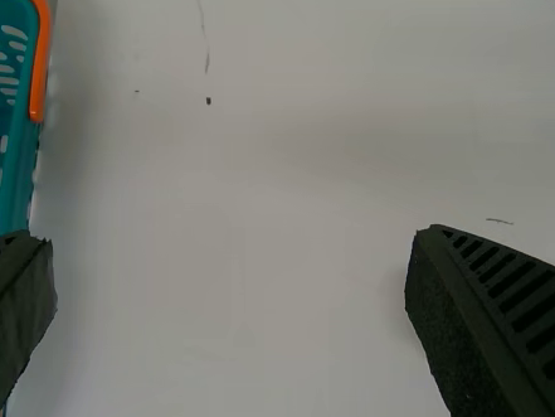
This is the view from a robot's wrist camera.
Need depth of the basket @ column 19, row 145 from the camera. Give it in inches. 12 in
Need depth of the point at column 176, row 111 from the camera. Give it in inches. 15 in
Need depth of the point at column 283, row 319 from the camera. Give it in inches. 14 in
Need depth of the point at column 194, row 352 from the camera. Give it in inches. 14 in
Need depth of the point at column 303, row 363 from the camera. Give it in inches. 14 in
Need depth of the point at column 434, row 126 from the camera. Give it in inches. 17 in
